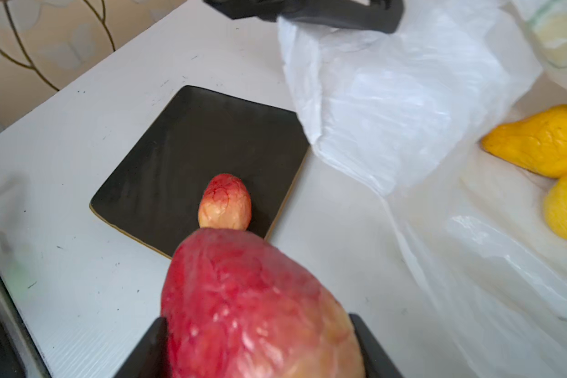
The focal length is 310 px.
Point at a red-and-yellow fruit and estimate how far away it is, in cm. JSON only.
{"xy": [250, 318], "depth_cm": 6.7}
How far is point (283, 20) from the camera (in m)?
0.142
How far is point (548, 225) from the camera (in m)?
0.282
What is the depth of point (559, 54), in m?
0.169
